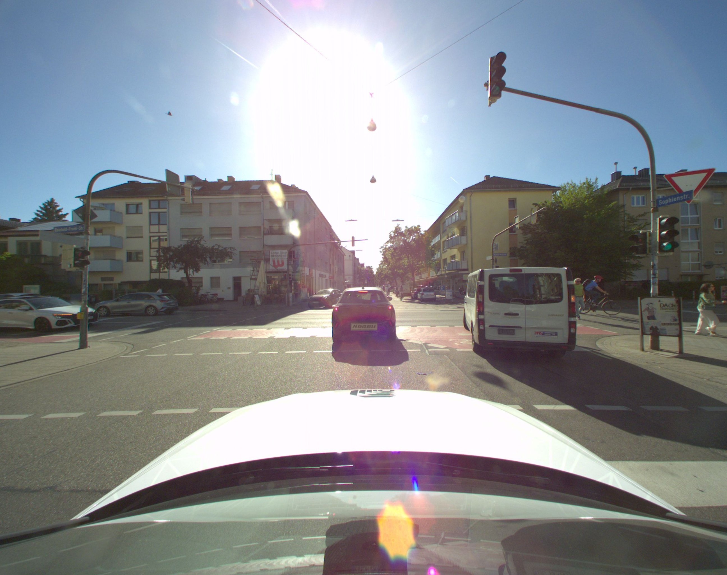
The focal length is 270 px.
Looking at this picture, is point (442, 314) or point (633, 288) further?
point (633, 288)

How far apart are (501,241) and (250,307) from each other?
26.9 meters

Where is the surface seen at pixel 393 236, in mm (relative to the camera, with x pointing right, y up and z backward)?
(3676, 7068, -39430)

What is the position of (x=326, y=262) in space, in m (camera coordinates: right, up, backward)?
(-7.03, 3.88, -45.27)

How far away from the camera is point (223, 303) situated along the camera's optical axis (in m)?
28.4

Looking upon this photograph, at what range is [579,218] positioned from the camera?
2356cm

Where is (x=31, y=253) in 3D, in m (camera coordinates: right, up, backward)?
(-38.63, 3.67, -31.14)

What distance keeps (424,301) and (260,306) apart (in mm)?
16546

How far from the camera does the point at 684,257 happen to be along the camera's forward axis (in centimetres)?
3174

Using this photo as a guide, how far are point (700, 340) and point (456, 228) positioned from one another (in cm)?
2888

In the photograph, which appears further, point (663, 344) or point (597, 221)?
point (597, 221)

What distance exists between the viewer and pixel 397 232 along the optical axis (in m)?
39.9

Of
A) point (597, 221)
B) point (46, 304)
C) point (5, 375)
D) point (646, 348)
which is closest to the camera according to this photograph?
point (5, 375)

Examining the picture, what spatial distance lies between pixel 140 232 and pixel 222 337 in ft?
106

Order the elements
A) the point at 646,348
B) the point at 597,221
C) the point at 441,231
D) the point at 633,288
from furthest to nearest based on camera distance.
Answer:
the point at 441,231, the point at 633,288, the point at 597,221, the point at 646,348

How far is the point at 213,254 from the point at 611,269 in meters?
35.7

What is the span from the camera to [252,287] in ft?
102

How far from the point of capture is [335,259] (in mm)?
55772

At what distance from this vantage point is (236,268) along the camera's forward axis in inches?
1225

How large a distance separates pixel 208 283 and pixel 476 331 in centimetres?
3271

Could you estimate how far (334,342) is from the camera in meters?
7.55

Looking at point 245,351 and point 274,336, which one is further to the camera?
point 274,336

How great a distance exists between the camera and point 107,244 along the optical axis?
98.8 feet
